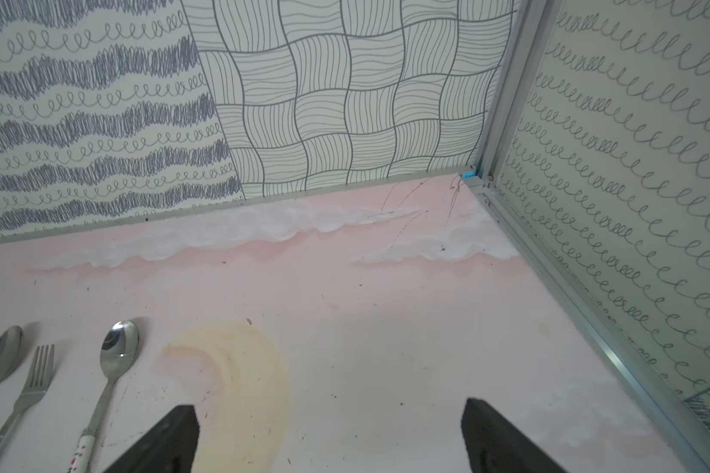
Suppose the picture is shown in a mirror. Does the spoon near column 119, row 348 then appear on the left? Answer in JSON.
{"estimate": "no"}
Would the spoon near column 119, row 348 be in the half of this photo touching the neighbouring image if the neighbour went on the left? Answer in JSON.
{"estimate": "yes"}
